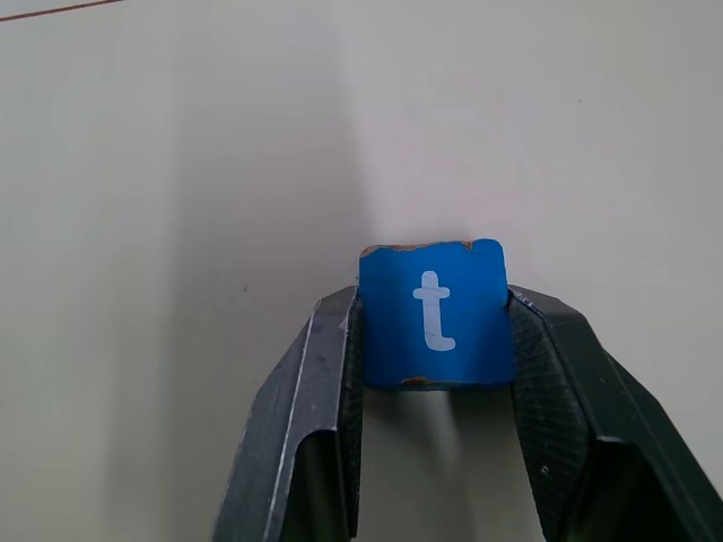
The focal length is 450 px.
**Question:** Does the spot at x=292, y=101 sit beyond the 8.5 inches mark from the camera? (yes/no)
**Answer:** no

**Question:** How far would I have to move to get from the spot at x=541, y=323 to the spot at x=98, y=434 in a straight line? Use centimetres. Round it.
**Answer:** 10 centimetres

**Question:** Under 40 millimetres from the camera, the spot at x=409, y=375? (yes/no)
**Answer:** no

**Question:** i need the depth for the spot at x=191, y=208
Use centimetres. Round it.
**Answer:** 12 centimetres

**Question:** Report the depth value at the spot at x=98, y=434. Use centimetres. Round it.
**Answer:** 10 centimetres

